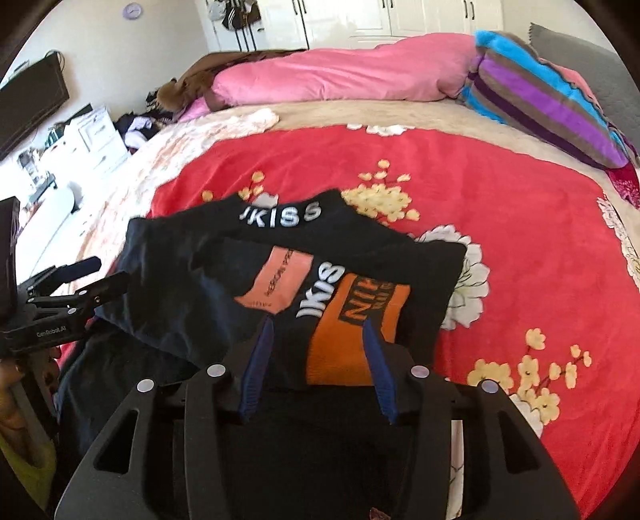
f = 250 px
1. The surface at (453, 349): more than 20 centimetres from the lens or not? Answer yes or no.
no
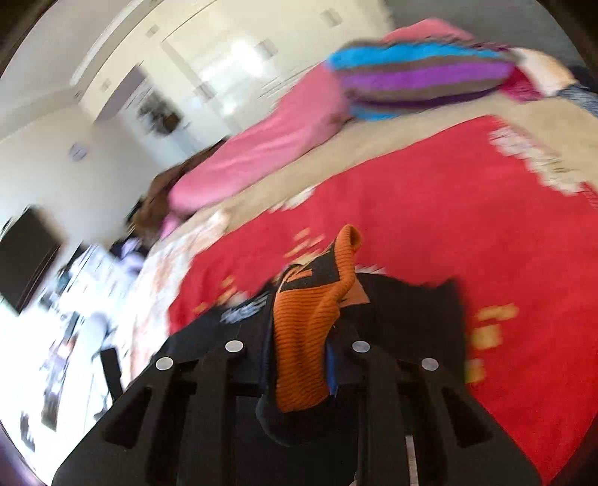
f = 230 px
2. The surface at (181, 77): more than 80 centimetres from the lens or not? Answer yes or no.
yes
